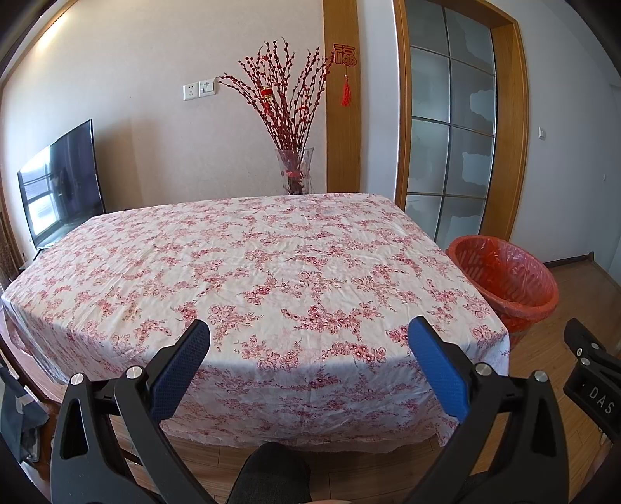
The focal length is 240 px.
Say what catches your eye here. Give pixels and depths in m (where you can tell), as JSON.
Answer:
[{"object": "basket", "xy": [509, 283], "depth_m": 0.456}, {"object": "TV", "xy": [62, 182]}, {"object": "table", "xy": [252, 271], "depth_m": 0.363}]

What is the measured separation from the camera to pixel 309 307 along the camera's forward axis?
292 millimetres

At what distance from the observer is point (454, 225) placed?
1.605m

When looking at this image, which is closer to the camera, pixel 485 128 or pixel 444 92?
pixel 444 92

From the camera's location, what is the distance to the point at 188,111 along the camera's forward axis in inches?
35.66

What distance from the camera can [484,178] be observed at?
1.417 m

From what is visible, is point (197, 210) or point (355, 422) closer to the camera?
point (355, 422)

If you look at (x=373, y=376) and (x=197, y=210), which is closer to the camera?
(x=373, y=376)

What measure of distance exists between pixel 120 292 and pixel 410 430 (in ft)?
1.955

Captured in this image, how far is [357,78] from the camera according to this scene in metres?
0.864

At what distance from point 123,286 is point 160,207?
488 mm

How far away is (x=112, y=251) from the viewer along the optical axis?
425 millimetres

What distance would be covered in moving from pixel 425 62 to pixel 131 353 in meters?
1.813

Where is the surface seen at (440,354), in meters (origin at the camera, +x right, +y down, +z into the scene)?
(0.051, 0.040, 0.076)

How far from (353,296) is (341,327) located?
0.060m

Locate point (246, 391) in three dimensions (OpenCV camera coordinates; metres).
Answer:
(-0.075, 0.165, 0.242)

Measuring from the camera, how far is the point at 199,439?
37.1 cm

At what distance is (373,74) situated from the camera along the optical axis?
866 mm
